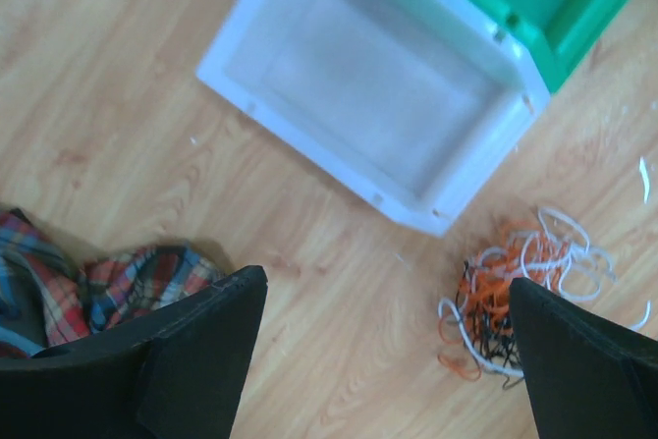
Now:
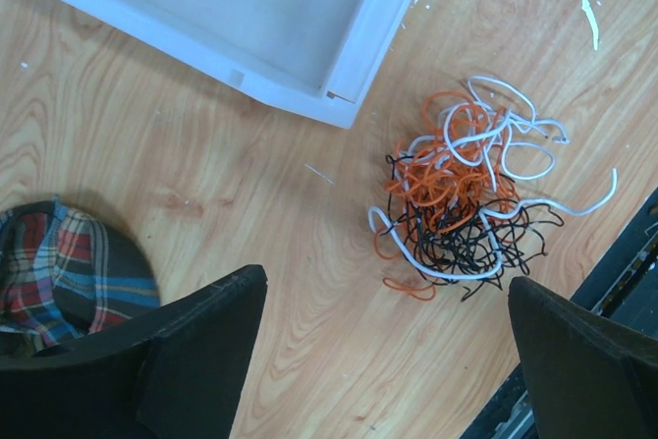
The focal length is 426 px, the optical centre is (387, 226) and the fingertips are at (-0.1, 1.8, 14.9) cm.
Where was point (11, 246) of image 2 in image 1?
[145, 278]
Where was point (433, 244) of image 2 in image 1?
[491, 340]
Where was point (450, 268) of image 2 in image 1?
[502, 362]
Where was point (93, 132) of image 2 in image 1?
[230, 197]
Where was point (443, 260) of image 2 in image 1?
[496, 354]
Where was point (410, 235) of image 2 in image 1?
[474, 329]
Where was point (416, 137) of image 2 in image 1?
[488, 247]
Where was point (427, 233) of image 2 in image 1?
[489, 330]
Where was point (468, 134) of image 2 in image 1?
[536, 258]
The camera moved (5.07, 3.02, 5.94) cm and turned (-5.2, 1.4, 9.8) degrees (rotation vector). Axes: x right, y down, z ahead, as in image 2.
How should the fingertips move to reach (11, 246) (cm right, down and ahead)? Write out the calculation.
Match in image 1: (145, 278)
Lens distortion: small
Without the rotation = (145, 278) rotated by (5.2, -1.4, -9.8) degrees = (143, 281)
Parallax in x = 143 - 11 = 132 px
Pixels from centre = 143 - 387 = -244 px
Depth = (focal length * move right - pixels from centre * move ahead) / parallax = (426 * 5.07 - (-244) * 5.94) / 132 = (2159.82 - (-1449.36)) / 132 = 3609.18 / 132 = 27.3 cm
Right of the camera ≈ -24.5 cm
Down from the camera ≈ 1.3 cm
From the fingertips = (right, down, depth) - fingertips = (-24.5, 1.3, 27.3) - (-0.1, 1.8, 14.9) = (-24.4, -0.5, 12.4) cm
Between the fingers? no
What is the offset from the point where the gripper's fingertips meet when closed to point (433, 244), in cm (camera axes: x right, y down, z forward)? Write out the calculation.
Match in image 1: (491, 340)
Lens distortion: small
Without the rotation = (491, 340) rotated by (5.2, -1.4, -9.8) degrees = (492, 281)
Parallax in x = 492 - 433 = 59 px
Pixels from centre = 492 - 387 = 105 px
Depth = (focal length * move right - pixels from centre * move ahead) / parallax = (426 * 5.07 - 105 * 5.94) / 59 = (2159.82 - 623.7) / 59 = 1536.12 / 59 = 26.0 cm
Right of the camera = (x - centre x) * depth / focal length = (433 - 387) * 26.0 / 426 = 2.8 cm
Down from the camera = (y - centre y) * depth / focal length = (244 - 226) * 26.0 / 426 = 1.1 cm
From the fingertips = (right, down, depth) - fingertips = (2.8, 1.1, 26.0) - (-0.1, 1.8, 14.9) = (2.9, -0.7, 11.1) cm
Between the fingers? no
